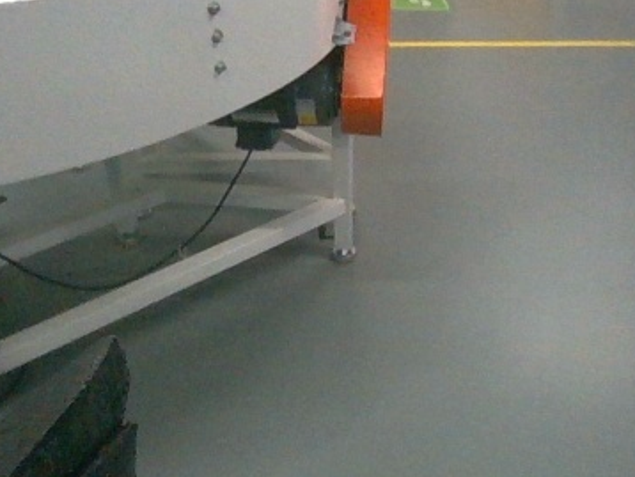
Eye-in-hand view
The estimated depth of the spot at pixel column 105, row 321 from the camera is 55.2 inches.
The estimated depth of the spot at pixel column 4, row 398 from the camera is 56.9 inches.
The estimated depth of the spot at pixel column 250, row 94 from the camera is 43.9 inches.
